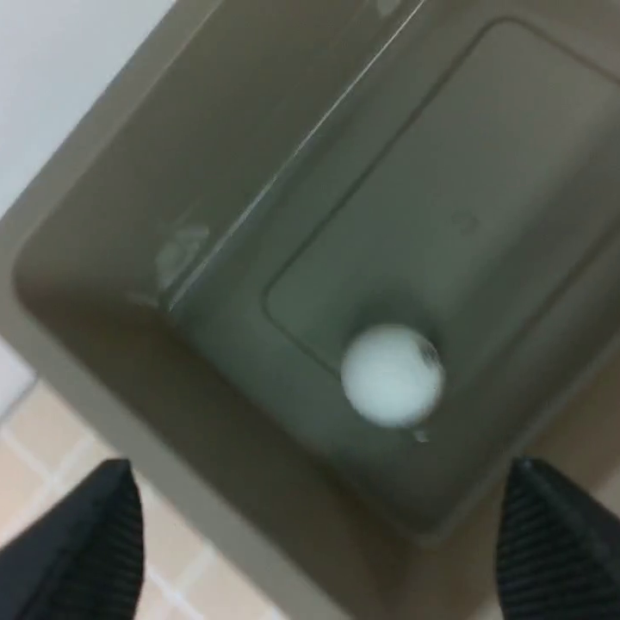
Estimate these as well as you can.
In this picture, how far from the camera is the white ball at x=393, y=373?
30.2 cm
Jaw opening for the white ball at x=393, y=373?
4.1 cm
